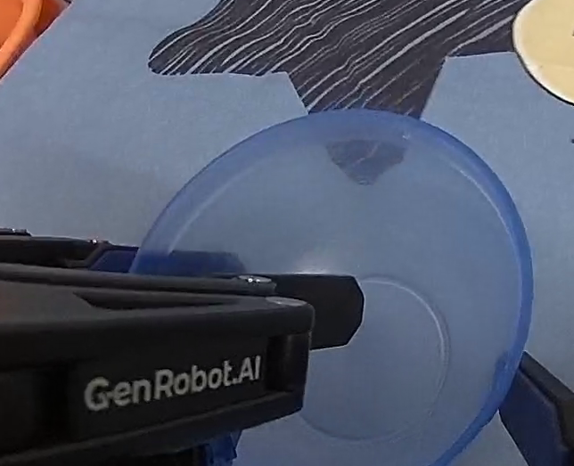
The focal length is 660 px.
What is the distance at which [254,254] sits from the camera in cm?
16.2

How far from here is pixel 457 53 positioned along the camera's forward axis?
10.99 inches

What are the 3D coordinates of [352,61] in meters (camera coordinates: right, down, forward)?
(0.029, -0.077, 0.291)

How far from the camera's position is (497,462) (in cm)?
18.4

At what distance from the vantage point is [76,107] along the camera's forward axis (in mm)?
324

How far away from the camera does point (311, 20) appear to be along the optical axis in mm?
316

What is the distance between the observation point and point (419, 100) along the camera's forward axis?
27.0 centimetres

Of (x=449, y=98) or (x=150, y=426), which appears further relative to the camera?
(x=449, y=98)

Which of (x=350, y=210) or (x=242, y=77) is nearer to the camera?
(x=350, y=210)

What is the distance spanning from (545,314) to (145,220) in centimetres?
16.0

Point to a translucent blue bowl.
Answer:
(380, 240)

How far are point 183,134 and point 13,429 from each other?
0.781 ft

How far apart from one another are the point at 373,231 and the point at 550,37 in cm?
17.7

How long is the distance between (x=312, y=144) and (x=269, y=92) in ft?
0.474

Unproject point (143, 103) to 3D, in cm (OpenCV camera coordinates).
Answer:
(-7.0, -6.1, 31.1)

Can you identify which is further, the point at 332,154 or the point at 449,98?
the point at 449,98

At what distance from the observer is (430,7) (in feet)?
0.986

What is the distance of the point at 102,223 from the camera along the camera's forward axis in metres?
0.276
